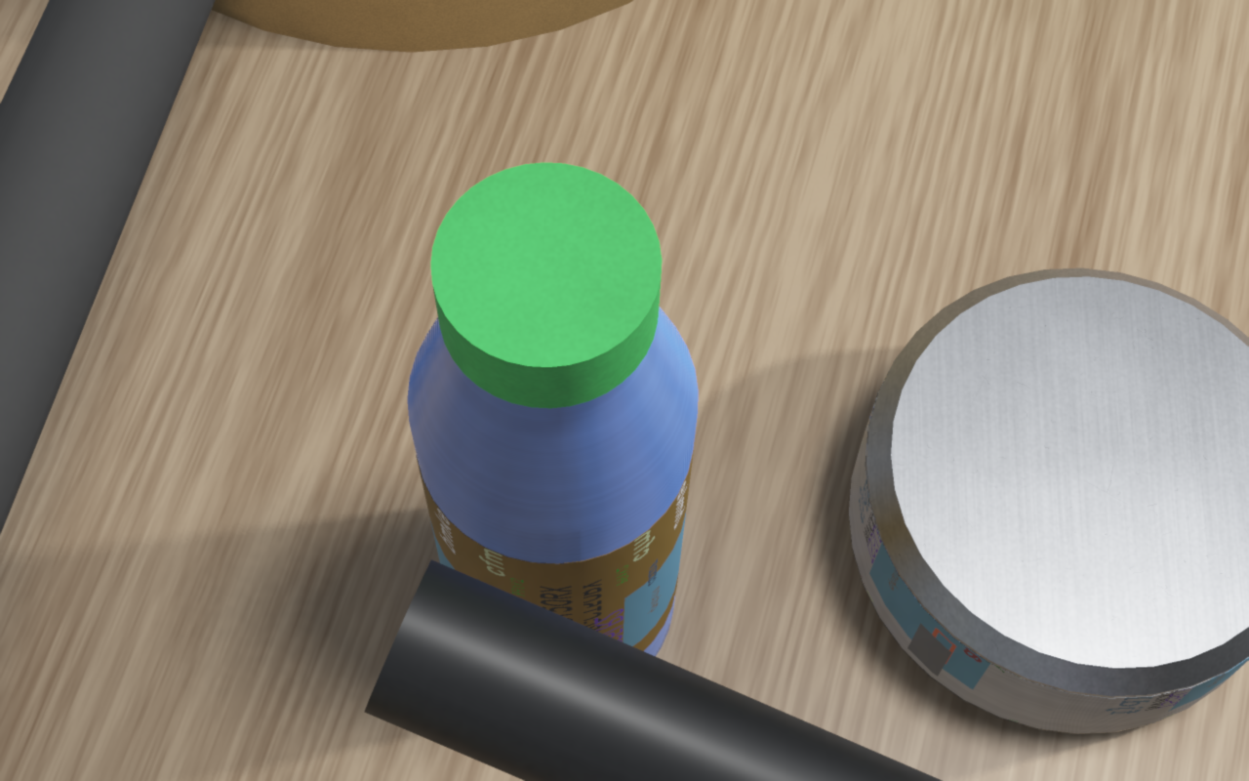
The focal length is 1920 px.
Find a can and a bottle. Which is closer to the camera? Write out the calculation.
Can: pixel (1063, 500), depth ≈ 34.7 cm
Bottle: pixel (556, 401), depth ≈ 25.2 cm
Depths: 25.2 < 34.7
Closer: bottle
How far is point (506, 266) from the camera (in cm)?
24.8
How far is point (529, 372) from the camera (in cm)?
24.4
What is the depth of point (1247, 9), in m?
0.434
